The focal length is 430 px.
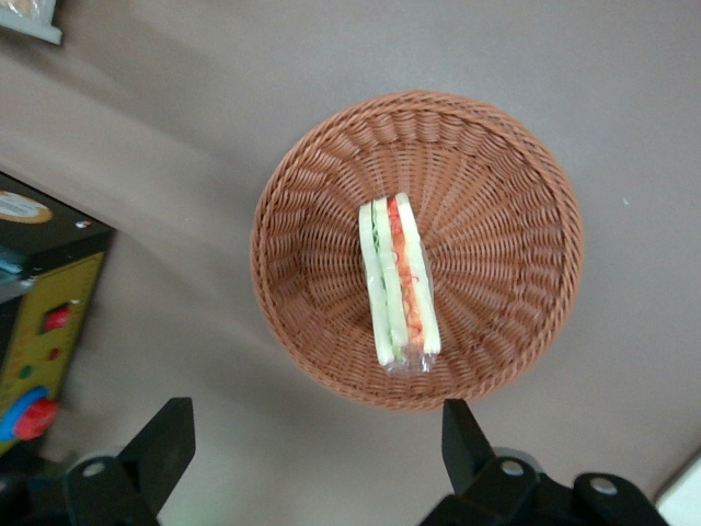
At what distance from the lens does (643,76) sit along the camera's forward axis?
1.222 ft

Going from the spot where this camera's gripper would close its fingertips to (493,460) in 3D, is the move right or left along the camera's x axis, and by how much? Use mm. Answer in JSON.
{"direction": "right", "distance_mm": 48}

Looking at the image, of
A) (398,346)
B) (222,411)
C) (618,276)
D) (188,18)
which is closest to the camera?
(398,346)

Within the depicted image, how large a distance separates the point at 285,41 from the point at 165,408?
0.354 metres

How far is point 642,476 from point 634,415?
0.082 metres

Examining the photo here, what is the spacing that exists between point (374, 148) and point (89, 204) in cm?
30.1

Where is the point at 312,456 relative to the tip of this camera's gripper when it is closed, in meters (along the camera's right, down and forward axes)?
(-0.037, 0.173, 0.345)

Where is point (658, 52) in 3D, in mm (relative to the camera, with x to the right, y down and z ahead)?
(264, -188, 367)

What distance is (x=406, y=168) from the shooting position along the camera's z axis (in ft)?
1.298

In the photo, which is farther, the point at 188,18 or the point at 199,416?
the point at 199,416

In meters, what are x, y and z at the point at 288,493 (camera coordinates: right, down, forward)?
(-0.081, 0.280, 0.527)

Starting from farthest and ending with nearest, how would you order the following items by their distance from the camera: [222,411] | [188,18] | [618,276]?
[222,411] > [618,276] > [188,18]

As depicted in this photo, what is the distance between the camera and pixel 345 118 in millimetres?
351

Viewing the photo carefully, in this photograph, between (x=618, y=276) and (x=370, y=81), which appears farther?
(x=618, y=276)

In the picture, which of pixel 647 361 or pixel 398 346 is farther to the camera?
pixel 647 361

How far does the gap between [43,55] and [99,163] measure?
106 millimetres

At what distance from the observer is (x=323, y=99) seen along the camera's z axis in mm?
396

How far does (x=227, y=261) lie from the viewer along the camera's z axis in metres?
0.448

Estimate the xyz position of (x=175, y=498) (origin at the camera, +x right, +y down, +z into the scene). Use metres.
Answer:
(-0.228, 0.294, 0.541)

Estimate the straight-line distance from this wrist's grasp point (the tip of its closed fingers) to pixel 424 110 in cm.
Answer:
26.4

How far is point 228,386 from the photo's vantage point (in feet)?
1.607

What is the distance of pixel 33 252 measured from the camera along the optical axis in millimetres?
337

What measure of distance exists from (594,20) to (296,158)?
28.2 cm

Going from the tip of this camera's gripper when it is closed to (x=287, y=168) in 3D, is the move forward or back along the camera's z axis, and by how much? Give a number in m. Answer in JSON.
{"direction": "forward", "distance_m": 0.202}

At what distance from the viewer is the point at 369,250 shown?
370mm

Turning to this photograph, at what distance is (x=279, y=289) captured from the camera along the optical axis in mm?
412

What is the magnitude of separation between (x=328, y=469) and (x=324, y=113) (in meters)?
0.406
